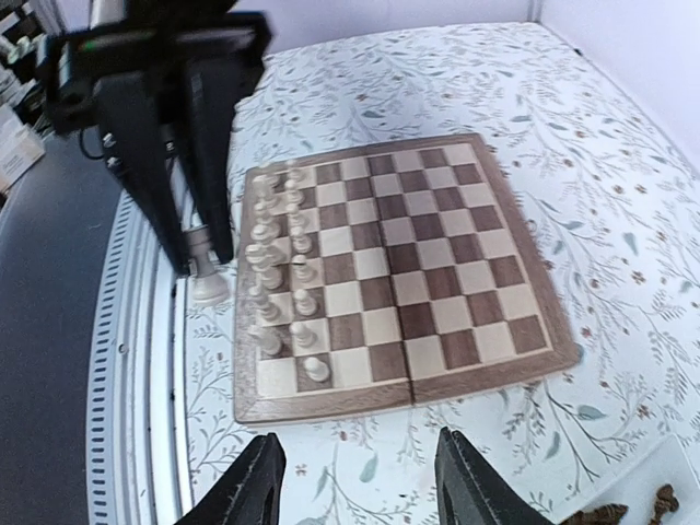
depth at the board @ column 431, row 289 ... 31.2 centimetres
fingertip-to-board lateral offset ... 6.7 centimetres to the right
